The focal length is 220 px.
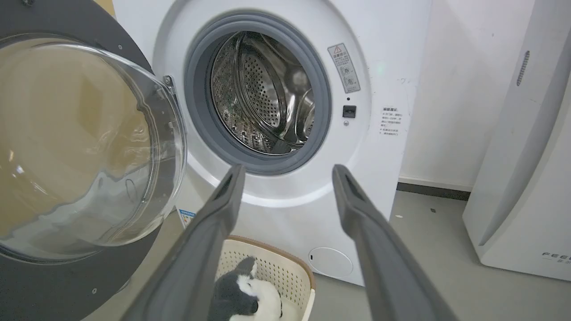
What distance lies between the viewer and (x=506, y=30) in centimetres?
60.8

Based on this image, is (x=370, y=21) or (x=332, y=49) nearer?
(x=370, y=21)

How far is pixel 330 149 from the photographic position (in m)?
0.44

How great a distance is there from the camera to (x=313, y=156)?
462mm

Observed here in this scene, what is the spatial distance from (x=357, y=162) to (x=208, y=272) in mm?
380

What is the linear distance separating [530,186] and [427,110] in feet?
1.28

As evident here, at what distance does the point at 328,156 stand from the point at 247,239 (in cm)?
30.4

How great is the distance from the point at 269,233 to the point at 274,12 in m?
0.50

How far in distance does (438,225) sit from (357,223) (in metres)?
0.89

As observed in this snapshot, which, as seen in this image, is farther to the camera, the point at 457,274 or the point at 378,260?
the point at 457,274

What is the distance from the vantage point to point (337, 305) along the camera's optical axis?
1.815ft

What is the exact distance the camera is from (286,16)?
1.173 ft

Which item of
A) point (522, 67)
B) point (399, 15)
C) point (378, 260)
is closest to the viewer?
point (378, 260)

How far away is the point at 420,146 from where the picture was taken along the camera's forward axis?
0.84 m

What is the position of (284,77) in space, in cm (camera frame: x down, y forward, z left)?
(-28.9, 78.4, 0.3)

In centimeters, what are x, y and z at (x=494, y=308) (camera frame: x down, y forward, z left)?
(37.6, 51.3, -52.3)

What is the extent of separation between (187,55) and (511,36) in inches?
35.38

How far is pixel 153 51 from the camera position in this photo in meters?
0.47

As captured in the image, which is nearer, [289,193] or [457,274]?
[289,193]

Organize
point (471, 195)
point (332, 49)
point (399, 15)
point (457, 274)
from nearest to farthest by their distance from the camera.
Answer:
point (399, 15), point (332, 49), point (457, 274), point (471, 195)

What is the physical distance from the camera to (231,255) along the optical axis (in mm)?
588

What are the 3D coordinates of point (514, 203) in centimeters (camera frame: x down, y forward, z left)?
(11.6, 52.8, -57.7)

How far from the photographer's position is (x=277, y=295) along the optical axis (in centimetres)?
48.5
